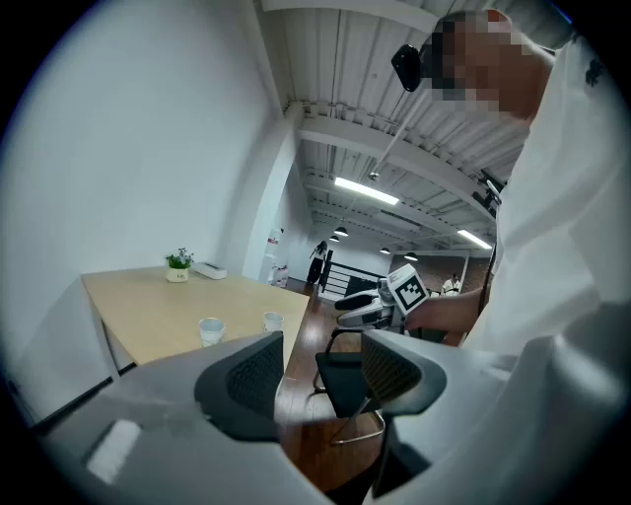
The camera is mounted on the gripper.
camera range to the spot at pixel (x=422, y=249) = 4240 mm
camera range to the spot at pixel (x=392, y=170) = 2365 mm
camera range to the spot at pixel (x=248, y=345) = 78 mm
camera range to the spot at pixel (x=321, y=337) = 1860 mm
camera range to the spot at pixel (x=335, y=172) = 3045 mm
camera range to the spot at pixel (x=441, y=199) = 2536 mm
